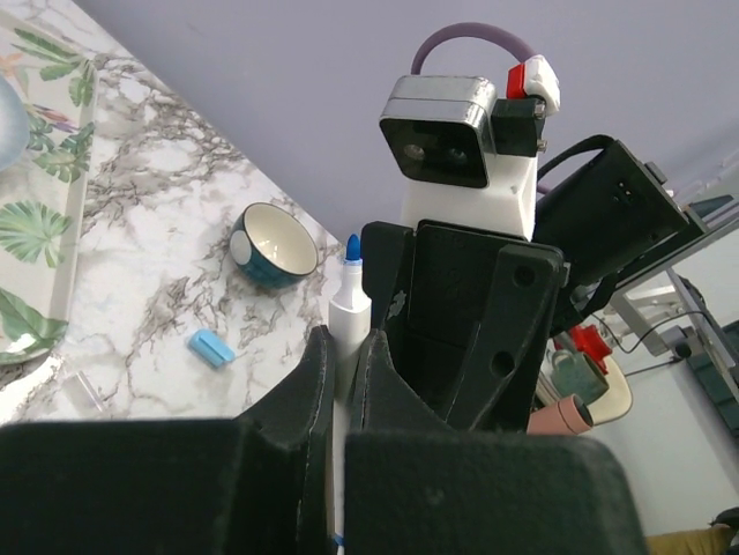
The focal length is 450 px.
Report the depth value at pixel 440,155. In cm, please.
Approximately 17.9 centimetres.
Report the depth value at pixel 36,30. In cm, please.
Approximately 54.9 centimetres.
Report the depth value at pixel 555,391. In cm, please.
Approximately 95.8 centimetres.
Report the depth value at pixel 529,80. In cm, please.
Approximately 16.2 centimetres.
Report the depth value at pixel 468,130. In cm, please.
Approximately 16.1 centimetres.
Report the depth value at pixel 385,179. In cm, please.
Approximately 78.2 centimetres.
